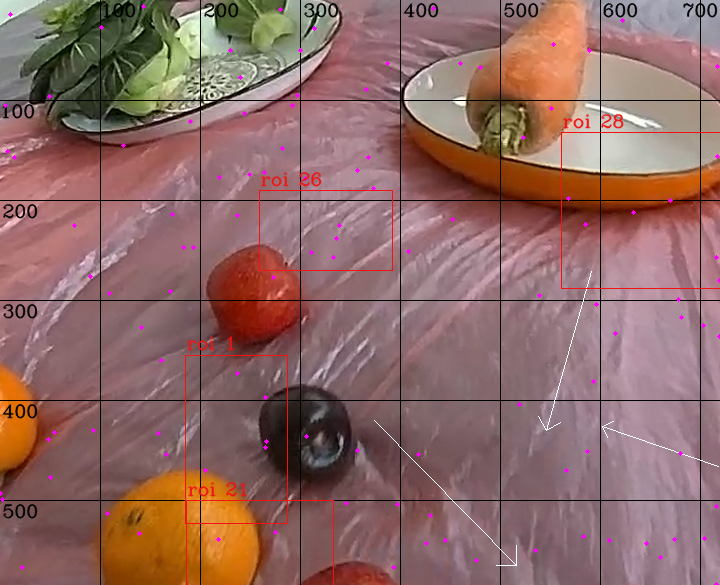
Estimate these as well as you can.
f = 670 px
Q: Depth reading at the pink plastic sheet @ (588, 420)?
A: Approx. 185 millimetres.
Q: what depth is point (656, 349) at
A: Approx. 203 millimetres.
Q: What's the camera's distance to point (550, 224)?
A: Approx. 266 millimetres.
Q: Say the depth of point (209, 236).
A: Approx. 276 millimetres.
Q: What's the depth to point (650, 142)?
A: Approx. 307 millimetres.
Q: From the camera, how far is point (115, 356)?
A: Approx. 234 millimetres.
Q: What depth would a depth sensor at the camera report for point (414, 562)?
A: Approx. 160 millimetres.
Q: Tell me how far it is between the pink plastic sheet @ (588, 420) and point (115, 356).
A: Approx. 165 millimetres.
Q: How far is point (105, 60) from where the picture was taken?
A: Approx. 364 millimetres.
